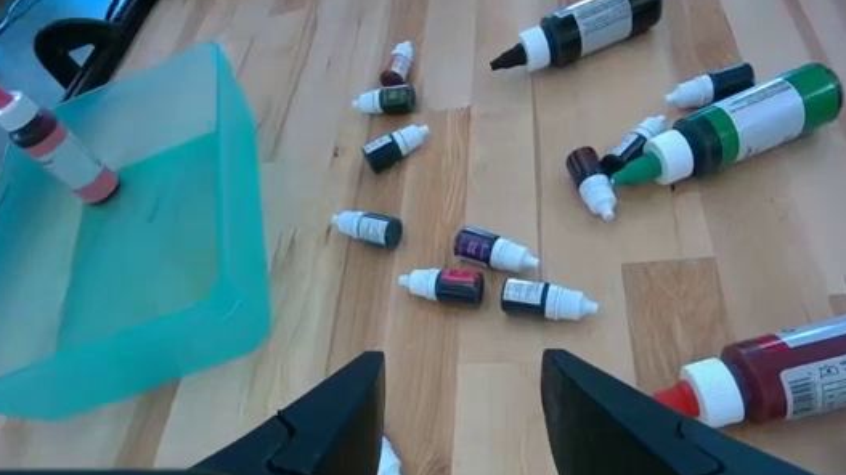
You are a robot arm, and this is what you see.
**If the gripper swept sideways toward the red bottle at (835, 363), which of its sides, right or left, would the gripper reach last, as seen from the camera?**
right

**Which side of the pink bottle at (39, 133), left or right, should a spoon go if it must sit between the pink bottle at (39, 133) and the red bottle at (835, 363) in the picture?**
right

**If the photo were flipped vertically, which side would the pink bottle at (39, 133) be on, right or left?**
left

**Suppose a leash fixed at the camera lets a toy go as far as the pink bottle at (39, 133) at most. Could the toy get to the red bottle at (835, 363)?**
yes

